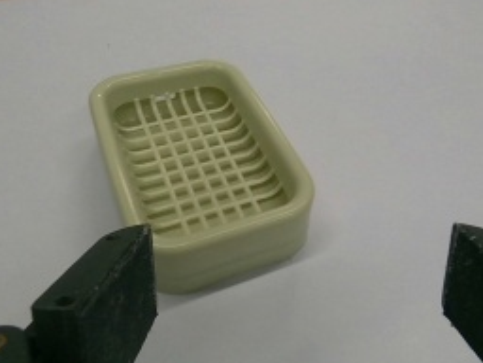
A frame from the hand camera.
width of the soap dish (cm) = 8.4
depth at the soap dish (cm) = 20.4
